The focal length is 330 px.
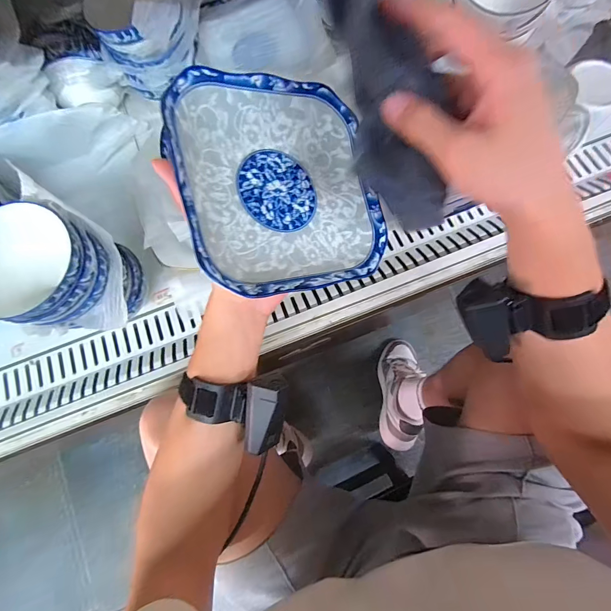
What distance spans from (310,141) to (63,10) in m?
0.431

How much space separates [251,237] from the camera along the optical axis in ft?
0.867

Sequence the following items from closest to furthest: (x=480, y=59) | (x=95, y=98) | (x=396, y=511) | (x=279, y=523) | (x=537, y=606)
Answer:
(x=480, y=59)
(x=537, y=606)
(x=279, y=523)
(x=396, y=511)
(x=95, y=98)

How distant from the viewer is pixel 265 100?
27.8cm

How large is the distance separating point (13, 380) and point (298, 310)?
40.5cm

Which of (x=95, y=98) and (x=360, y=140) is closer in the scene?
(x=360, y=140)

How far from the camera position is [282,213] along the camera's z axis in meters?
0.282

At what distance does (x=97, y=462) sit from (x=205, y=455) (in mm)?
894

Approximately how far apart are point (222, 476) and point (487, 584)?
0.228 m

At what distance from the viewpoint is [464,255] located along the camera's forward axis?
0.426 meters

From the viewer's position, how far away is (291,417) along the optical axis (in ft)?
2.688

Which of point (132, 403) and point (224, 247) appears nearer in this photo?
point (224, 247)

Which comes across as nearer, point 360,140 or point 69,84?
point 360,140

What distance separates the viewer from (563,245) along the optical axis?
22.0 cm

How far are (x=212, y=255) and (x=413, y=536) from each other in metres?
0.416

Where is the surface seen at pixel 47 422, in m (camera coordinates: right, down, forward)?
(-0.329, 0.149, 0.418)

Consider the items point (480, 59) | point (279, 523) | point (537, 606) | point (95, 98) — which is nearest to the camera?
point (480, 59)

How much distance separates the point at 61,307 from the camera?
324mm

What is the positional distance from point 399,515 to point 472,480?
10.4 cm

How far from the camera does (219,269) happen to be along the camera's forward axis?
233 mm

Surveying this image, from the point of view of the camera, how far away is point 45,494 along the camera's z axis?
851mm

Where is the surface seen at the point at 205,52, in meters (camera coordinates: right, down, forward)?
(-0.157, -0.393, 0.511)

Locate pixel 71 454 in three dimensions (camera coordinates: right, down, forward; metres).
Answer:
(-0.638, 0.407, 0.897)
